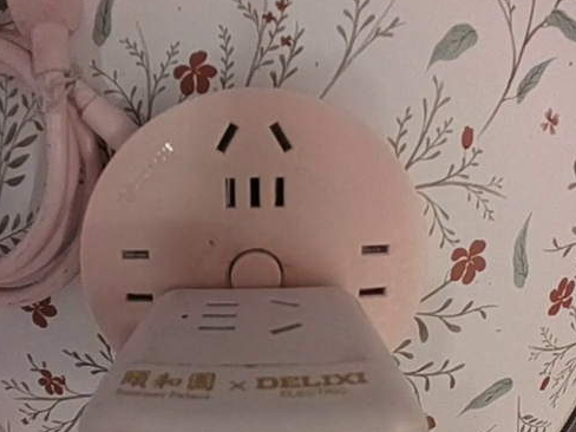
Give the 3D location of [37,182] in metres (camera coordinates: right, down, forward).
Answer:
(-0.088, -0.012, 0.123)

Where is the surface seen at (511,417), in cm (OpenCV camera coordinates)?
(11.8, 10.3, 17.0)

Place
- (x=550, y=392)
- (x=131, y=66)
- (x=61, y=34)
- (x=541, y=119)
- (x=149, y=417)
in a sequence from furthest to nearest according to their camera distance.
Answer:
(x=550, y=392)
(x=541, y=119)
(x=131, y=66)
(x=61, y=34)
(x=149, y=417)

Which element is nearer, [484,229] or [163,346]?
[163,346]

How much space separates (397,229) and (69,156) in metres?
0.10

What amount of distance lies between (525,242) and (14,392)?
0.755 feet

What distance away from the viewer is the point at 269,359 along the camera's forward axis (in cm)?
6.7

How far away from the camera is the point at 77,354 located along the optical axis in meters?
0.14

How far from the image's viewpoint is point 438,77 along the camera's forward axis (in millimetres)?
134

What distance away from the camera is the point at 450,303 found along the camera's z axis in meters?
0.15

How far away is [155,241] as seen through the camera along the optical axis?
102mm

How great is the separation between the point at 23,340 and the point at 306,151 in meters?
0.13

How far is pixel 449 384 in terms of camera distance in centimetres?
15.9

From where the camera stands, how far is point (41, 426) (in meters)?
0.14

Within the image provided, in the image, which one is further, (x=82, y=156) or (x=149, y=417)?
(x=82, y=156)

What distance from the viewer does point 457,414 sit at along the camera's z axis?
164 millimetres

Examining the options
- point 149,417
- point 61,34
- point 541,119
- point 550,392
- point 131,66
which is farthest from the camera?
point 550,392

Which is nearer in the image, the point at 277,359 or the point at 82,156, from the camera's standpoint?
the point at 277,359

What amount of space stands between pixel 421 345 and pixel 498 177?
73mm

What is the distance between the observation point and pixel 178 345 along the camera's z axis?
0.07 meters

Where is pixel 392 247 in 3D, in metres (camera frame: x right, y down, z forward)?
(0.029, 0.009, 0.108)

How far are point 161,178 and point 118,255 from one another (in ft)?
0.08

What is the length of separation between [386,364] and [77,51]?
0.431 feet
